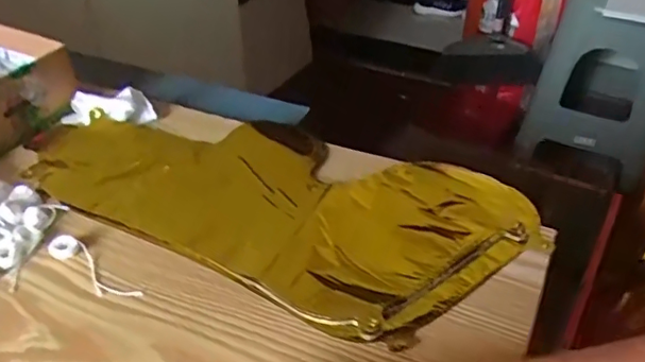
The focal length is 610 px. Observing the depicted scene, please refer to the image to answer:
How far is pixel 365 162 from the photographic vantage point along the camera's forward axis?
573 millimetres

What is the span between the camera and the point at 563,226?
1089 millimetres

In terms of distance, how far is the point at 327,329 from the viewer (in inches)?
16.18

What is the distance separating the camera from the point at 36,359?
0.395m

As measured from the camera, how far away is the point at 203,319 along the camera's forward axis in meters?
0.422

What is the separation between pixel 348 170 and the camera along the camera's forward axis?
57.9 centimetres

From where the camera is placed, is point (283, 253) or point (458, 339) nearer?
point (458, 339)

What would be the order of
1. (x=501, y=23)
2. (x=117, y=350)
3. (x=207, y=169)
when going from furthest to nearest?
(x=501, y=23) > (x=207, y=169) > (x=117, y=350)

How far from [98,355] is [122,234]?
119mm

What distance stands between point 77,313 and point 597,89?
93.74 inches

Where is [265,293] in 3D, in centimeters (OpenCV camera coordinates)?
(-4.1, 8.1, 43.6)

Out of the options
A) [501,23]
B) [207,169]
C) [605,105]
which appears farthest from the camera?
[605,105]

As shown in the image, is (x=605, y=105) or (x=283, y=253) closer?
(x=283, y=253)

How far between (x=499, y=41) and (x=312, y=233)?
1.869 m

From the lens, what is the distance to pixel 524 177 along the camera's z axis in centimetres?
107.6

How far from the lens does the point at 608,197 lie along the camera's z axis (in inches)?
40.21

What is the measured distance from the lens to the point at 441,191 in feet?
1.727

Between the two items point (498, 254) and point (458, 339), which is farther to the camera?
point (498, 254)

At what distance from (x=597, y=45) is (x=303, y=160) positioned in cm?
172.9

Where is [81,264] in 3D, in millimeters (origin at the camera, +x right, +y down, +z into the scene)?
(-186, 65, 464)

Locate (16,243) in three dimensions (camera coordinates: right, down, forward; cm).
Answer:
(-23.9, 4.9, 46.9)

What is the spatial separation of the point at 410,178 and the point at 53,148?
13.18 inches

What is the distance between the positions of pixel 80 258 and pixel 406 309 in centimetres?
25.1
